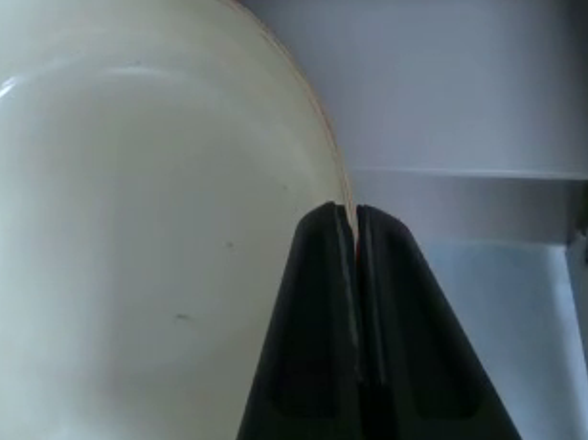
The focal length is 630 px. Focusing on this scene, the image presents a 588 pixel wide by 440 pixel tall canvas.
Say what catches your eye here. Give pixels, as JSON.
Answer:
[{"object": "plate", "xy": [67, 264]}]

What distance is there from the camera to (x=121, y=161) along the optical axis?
0.576 feet

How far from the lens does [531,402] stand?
0.81 meters

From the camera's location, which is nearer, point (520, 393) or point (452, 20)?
point (452, 20)

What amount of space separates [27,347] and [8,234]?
33 mm

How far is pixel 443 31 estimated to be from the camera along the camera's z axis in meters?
0.57

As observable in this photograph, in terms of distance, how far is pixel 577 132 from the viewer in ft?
1.70

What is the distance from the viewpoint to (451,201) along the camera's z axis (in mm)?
781

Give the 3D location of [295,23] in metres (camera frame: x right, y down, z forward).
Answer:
(0.002, -0.187, 0.603)

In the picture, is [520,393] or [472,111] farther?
[520,393]

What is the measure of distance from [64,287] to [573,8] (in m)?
0.53

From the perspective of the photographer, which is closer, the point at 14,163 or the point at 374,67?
the point at 14,163

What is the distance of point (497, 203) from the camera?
0.77 m

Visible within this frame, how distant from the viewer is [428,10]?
0.58m

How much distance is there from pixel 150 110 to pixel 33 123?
35mm

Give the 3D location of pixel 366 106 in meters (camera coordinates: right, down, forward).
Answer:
(0.066, -0.102, 0.565)

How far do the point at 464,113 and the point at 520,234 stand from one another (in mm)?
269

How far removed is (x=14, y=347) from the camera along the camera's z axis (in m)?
0.18
